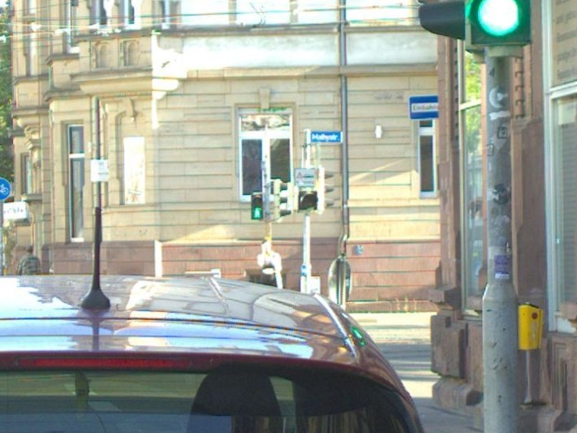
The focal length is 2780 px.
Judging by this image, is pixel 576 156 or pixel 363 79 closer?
pixel 576 156

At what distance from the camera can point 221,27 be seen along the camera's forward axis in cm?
6270

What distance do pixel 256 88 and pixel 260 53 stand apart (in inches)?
31.7

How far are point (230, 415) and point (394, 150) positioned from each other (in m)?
57.8

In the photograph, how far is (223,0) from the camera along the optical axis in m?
62.7

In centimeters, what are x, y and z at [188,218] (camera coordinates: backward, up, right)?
(-6273, -4, -224)

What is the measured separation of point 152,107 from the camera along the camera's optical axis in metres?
63.0

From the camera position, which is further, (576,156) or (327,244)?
(327,244)

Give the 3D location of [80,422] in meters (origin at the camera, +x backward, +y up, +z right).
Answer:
(-4.73, -0.35, -0.35)

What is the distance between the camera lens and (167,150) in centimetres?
6295

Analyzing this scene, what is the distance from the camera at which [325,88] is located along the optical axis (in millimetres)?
62706

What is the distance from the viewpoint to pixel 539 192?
19887mm

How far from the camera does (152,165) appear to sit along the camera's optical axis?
63274 mm

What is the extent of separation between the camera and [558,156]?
19.8 m

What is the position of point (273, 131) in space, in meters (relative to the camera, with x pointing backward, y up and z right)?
(-62.99, 1.90, -0.34)

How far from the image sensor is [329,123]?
62.7 meters

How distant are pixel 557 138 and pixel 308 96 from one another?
42944 mm

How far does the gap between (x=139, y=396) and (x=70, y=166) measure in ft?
238

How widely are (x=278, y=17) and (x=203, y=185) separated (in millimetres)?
4176

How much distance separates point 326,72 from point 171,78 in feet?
11.4
